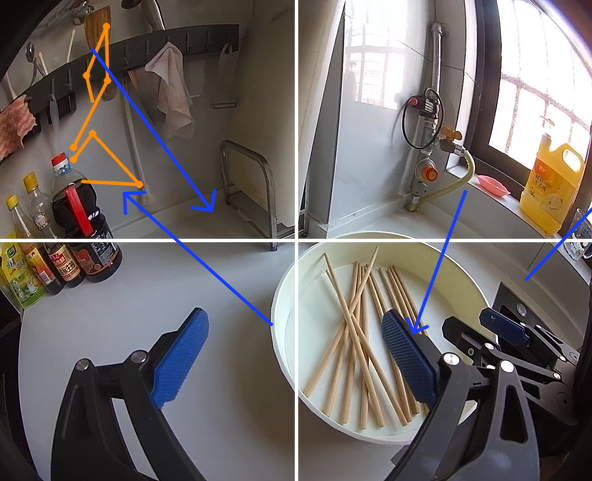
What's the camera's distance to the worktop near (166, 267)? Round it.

Around 38 cm.

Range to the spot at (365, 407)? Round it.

Around 19 cm.

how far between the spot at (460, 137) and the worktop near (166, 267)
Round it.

Around 66 cm.

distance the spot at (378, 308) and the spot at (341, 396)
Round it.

Around 13 cm.

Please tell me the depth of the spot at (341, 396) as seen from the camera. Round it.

Around 20 cm.

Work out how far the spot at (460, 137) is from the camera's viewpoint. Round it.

Around 34 cm.

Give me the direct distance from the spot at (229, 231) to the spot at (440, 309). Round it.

Around 42 cm.

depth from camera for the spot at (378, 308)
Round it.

Around 29 cm.

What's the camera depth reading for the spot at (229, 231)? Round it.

Around 46 cm.

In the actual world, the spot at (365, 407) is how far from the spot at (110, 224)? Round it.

Around 58 cm.

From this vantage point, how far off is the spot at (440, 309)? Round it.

Around 29 cm.

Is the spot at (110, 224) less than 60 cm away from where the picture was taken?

Yes.

